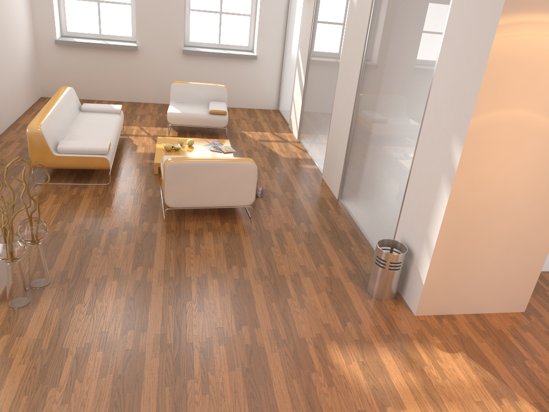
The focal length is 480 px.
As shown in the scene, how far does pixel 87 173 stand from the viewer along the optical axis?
5662 millimetres

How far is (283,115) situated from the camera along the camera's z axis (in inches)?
345

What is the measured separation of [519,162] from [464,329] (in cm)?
134

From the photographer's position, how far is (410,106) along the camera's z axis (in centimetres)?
397

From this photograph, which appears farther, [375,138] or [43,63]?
[43,63]

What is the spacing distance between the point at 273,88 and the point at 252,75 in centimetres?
47

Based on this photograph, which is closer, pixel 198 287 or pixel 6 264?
pixel 6 264

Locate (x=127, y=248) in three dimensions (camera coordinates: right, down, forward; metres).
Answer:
(-1.32, 0.38, 4.27)

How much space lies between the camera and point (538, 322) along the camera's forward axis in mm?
3882

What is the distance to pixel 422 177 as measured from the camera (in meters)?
3.72

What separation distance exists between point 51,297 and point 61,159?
2113 mm

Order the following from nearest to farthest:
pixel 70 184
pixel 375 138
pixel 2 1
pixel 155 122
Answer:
pixel 375 138 < pixel 70 184 < pixel 2 1 < pixel 155 122

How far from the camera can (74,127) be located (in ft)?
19.6

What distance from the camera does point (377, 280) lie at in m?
3.90

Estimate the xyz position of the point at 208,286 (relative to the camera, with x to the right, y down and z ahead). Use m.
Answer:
(-0.54, 0.66, 3.87)

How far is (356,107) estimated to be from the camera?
203 inches

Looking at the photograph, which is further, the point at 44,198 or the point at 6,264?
the point at 44,198

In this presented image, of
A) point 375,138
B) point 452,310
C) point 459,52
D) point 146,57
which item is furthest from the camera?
point 146,57

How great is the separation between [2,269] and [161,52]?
19.1 feet

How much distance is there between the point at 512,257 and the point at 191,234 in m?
2.81

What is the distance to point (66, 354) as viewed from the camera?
3.06 meters

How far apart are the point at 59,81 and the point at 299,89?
4.26m

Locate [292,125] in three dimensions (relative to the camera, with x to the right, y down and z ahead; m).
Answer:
(0.31, -1.35, 7.97)
